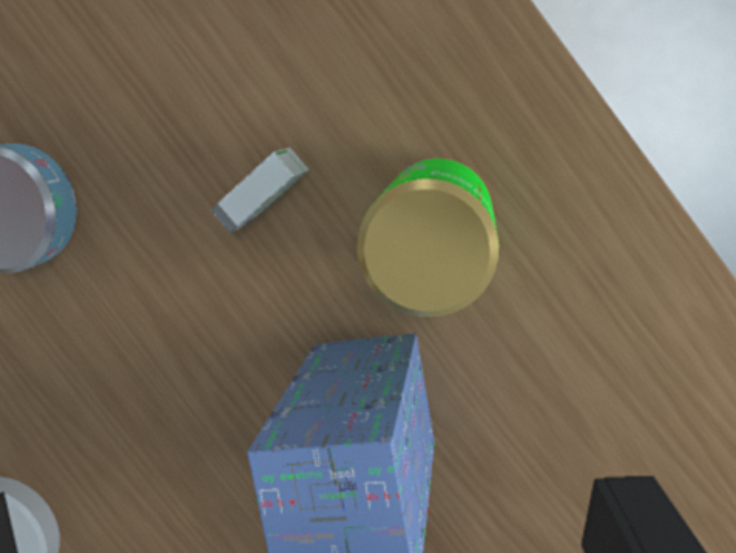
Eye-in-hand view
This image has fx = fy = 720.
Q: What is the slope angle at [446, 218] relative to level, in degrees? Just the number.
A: 0
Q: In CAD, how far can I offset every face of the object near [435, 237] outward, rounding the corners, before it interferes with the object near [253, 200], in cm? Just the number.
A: 5.3
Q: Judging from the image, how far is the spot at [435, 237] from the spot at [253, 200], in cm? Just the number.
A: 13.8
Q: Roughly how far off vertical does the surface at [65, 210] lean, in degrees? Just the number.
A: 0
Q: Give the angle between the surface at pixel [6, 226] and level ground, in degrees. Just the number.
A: 0
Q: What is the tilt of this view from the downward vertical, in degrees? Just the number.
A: 16
